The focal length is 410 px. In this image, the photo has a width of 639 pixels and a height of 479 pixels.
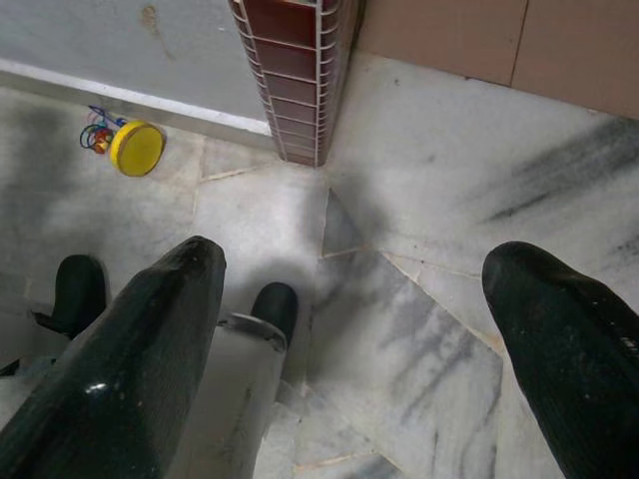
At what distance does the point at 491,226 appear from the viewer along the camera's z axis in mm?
651

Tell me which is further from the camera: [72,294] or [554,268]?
[72,294]

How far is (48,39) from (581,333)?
571 millimetres

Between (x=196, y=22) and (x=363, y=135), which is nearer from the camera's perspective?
(x=196, y=22)

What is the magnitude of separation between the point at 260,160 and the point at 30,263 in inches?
15.65

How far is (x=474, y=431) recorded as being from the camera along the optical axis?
63.2 centimetres

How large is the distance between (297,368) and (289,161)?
328mm

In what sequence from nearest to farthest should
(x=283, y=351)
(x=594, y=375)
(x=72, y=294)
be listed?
(x=594, y=375), (x=283, y=351), (x=72, y=294)

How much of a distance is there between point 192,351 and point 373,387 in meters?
0.60

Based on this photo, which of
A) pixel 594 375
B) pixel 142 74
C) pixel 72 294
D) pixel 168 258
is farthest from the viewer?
pixel 72 294

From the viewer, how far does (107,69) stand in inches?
19.58

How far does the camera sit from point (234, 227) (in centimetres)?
64.6

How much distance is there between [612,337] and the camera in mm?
61

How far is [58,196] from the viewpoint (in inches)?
25.33

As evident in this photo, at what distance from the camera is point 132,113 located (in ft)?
2.00

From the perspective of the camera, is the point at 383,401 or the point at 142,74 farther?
the point at 383,401

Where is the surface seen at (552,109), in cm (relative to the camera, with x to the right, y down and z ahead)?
(38.3, -20.7, 66.1)

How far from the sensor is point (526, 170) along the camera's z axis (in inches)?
25.82

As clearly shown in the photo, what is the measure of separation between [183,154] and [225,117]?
5.10 inches

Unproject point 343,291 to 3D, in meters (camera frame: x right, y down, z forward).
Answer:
(0.038, 0.090, 0.642)

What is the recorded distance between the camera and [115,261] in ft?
2.10

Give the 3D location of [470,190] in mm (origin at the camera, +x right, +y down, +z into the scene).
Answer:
(245, -73, 654)

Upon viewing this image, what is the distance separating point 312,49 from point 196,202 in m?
0.42
